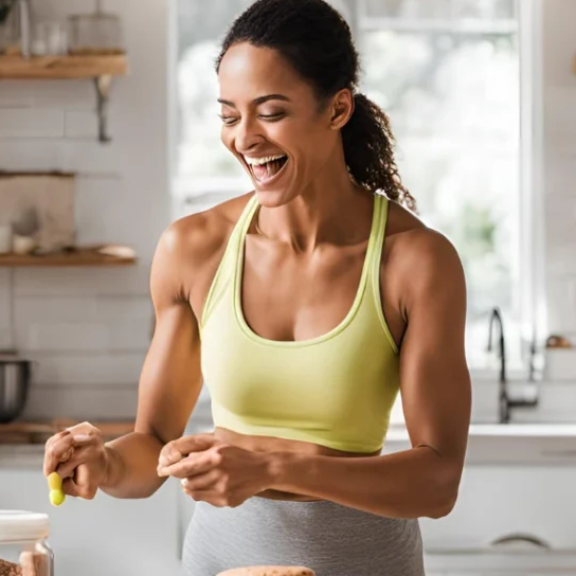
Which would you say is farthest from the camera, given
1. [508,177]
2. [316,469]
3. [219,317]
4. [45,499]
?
[508,177]

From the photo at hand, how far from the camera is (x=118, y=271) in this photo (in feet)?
15.9

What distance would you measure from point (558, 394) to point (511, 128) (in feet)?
2.95

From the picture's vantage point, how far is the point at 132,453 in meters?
2.03

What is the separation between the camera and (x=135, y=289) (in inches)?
191

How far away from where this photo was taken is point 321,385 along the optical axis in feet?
6.80

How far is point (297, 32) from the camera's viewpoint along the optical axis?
2.05m

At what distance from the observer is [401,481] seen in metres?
1.90

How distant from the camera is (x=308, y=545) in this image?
2024mm

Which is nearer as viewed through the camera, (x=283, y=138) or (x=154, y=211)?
(x=283, y=138)

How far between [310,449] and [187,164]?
2.98 m

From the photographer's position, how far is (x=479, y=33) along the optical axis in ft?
16.4

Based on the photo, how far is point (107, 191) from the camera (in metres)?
4.84

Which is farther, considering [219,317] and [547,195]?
[547,195]

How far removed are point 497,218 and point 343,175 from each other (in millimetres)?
2858

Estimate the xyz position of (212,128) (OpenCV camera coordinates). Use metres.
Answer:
(-0.25, -0.53, 4.97)

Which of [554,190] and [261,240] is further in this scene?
[554,190]

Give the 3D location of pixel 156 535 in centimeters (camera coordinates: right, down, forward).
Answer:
(-38, 71, 423)

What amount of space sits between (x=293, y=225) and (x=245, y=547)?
1.56 feet

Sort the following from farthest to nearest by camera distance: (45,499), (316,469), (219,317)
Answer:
(45,499)
(219,317)
(316,469)

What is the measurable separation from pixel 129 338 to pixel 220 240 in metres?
2.65

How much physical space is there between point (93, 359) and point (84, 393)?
0.38 feet

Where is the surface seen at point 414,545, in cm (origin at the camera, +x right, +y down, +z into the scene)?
(18, 37, 213)
